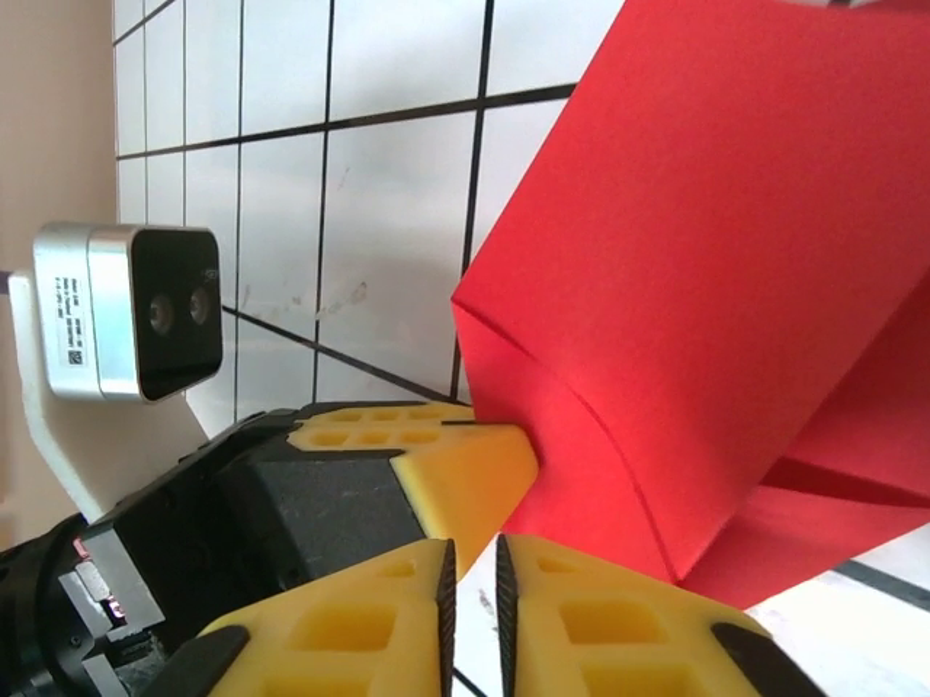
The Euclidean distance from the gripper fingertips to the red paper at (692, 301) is 0.072 m.
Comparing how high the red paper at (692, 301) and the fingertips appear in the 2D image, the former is higher.
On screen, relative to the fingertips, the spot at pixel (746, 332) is higher.
